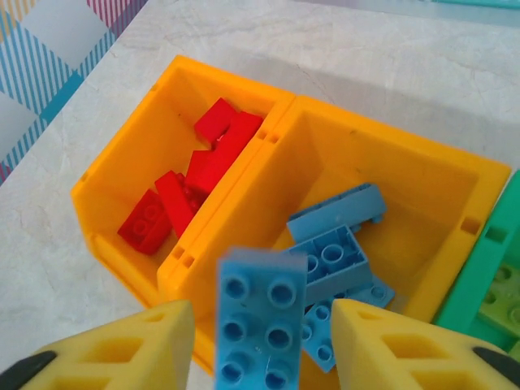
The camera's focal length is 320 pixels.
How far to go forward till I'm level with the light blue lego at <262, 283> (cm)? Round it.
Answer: 2 cm more.
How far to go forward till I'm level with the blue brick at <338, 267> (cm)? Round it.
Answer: 9 cm more.
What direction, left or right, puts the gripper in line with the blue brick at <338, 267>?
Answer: Right.
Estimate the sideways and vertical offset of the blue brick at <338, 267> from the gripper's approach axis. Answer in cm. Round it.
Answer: You'd move 5 cm to the right and 5 cm down.
